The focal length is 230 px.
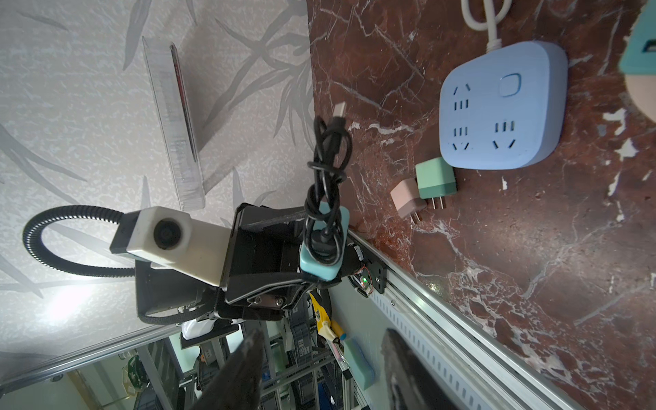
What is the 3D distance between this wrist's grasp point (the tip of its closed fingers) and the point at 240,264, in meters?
0.129

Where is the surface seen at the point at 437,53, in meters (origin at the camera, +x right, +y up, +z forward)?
(0.146, 0.177, 0.285)

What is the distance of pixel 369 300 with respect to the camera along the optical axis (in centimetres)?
56.4

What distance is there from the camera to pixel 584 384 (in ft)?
0.696

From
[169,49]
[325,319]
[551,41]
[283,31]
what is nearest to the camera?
[551,41]

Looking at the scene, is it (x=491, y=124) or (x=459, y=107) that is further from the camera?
(x=459, y=107)

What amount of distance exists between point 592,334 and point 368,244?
347mm

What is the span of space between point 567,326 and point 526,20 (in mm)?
263

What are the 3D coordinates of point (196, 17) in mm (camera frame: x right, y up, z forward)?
(-305, 440, 574)

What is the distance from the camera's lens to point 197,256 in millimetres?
195

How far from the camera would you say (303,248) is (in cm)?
13.8

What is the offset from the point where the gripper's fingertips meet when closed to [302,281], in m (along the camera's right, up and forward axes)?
(-0.011, 0.001, 0.068)

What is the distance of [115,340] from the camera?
2.315ft

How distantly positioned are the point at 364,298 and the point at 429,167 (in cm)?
39.5

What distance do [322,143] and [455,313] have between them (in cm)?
34.6

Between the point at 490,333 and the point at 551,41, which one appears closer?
the point at 551,41

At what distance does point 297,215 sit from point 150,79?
0.519 m

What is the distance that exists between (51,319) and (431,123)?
3.325 ft

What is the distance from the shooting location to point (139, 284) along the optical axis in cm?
21.8

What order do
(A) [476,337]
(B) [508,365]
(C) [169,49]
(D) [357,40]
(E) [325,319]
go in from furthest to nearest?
(E) [325,319]
(C) [169,49]
(D) [357,40]
(A) [476,337]
(B) [508,365]

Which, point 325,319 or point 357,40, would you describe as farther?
point 325,319

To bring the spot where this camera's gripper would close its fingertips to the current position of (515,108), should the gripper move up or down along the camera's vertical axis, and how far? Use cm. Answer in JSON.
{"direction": "up", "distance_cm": 12.9}

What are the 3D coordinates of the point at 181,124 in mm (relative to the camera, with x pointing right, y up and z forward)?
(-314, 176, 526)

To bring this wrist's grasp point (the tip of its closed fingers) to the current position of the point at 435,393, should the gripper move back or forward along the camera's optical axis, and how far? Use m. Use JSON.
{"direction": "back", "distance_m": 0.033}

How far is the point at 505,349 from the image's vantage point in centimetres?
27.5

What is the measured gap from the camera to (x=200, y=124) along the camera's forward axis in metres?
0.640

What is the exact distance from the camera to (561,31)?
0.185 meters
